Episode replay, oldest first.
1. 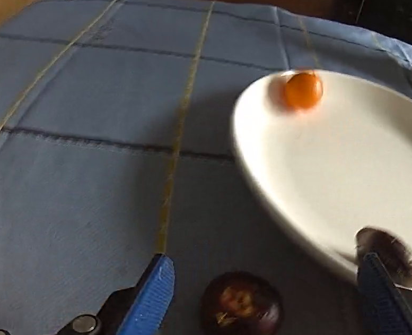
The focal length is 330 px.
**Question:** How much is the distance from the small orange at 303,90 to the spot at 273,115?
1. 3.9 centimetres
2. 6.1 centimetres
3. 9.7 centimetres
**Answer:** 1

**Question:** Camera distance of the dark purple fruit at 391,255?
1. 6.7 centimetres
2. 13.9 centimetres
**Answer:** 2

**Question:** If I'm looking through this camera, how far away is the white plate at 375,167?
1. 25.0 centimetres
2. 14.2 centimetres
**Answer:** 1

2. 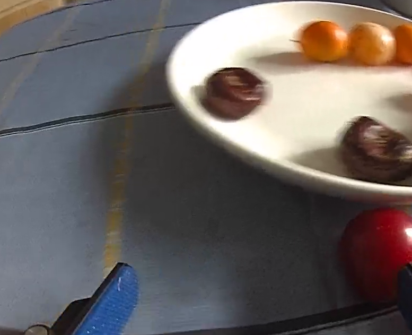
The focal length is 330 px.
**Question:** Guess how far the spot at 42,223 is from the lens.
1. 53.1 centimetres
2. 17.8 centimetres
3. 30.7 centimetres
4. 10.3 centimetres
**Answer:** 2

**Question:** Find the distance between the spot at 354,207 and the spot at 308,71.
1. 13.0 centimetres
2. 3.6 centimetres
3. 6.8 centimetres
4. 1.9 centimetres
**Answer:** 1

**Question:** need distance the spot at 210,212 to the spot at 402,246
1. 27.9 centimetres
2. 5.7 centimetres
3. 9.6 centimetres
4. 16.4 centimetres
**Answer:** 3

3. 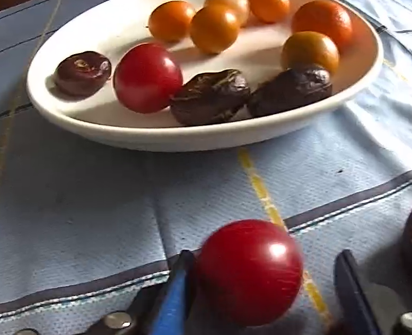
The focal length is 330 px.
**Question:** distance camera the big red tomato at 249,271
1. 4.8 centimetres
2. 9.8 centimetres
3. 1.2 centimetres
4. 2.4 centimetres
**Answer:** 2

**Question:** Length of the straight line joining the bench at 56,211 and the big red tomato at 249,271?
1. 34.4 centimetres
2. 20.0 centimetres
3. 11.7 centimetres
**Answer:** 3

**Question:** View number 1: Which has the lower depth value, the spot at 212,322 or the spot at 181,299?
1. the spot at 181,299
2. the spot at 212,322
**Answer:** 2

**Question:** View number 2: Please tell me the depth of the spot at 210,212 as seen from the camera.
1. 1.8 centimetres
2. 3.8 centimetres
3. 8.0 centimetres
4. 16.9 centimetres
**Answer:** 4

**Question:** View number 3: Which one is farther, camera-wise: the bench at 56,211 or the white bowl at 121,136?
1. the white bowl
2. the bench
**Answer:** 2

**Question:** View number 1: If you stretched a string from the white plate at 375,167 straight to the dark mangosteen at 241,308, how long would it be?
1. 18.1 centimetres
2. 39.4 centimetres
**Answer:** 1

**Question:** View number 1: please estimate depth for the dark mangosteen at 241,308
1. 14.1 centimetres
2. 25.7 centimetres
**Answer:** 1

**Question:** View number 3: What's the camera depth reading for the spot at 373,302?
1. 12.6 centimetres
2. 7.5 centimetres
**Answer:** 2

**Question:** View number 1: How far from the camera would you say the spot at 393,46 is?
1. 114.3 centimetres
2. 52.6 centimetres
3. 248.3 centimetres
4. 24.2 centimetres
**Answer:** 2

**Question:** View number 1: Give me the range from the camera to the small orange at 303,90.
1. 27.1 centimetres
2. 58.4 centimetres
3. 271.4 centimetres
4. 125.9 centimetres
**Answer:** 1

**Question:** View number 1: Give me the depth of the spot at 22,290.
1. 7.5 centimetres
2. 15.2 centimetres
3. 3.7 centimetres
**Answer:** 2

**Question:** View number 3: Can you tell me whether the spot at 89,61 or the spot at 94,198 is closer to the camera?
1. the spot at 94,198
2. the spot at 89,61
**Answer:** 1

